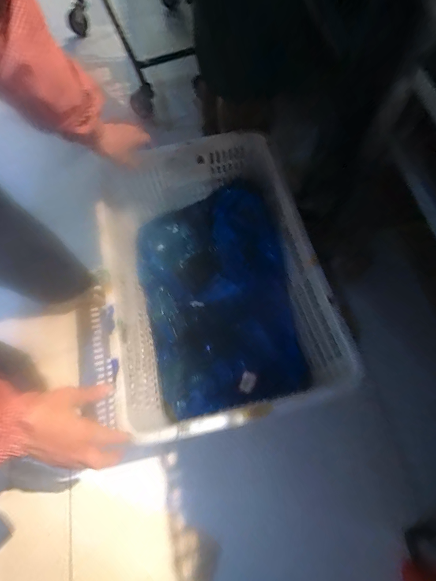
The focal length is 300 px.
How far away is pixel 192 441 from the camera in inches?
30.76

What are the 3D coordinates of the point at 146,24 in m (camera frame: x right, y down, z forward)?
(-0.385, -1.441, 1.631)

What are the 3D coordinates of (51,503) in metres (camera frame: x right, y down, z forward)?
(-0.401, 0.513, 0.726)

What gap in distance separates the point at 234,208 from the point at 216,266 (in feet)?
0.525

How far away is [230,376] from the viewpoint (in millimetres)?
731

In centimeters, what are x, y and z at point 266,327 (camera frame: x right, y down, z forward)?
(12.0, 9.0, 74.1)

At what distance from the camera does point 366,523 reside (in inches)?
26.76

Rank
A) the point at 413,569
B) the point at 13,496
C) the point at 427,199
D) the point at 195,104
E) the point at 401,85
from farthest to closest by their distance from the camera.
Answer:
1. the point at 195,104
2. the point at 13,496
3. the point at 413,569
4. the point at 427,199
5. the point at 401,85

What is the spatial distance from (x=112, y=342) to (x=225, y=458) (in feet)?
1.506

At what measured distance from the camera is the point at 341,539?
2.216 feet

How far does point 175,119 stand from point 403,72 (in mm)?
980

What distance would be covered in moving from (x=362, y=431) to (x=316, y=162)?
2.395 feet

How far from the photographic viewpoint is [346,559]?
0.659 metres

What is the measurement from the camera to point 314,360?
72.6 centimetres

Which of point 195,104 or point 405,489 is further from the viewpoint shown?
point 195,104

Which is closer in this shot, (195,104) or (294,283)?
(294,283)

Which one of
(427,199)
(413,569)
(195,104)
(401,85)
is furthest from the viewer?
(195,104)

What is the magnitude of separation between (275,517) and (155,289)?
0.616m

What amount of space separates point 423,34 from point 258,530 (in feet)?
3.153

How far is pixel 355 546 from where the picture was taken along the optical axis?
66.5 centimetres

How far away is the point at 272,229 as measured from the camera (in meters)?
0.680

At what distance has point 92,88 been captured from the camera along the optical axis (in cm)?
46.0
